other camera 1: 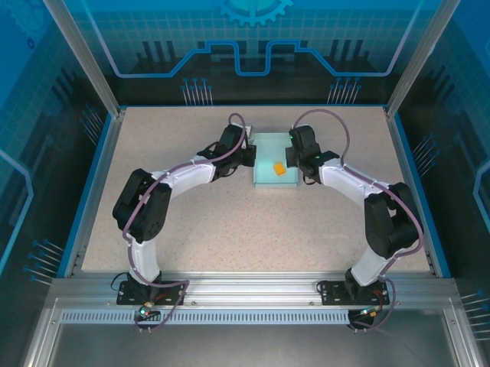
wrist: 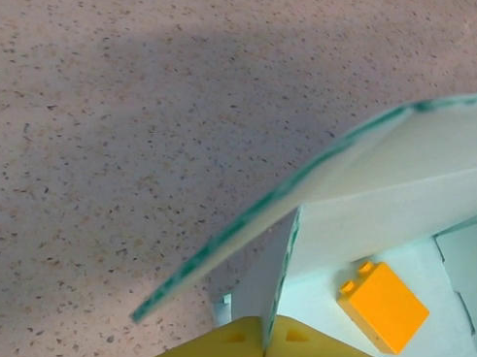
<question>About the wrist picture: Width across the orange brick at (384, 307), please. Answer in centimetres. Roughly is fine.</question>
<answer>4 centimeters</answer>
